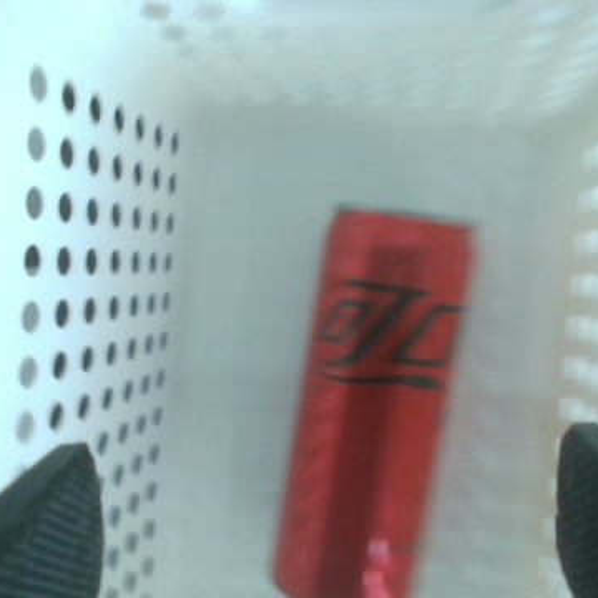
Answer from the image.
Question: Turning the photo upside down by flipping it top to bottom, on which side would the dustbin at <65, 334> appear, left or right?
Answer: left

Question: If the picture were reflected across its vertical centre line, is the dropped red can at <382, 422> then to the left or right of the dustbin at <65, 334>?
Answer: left

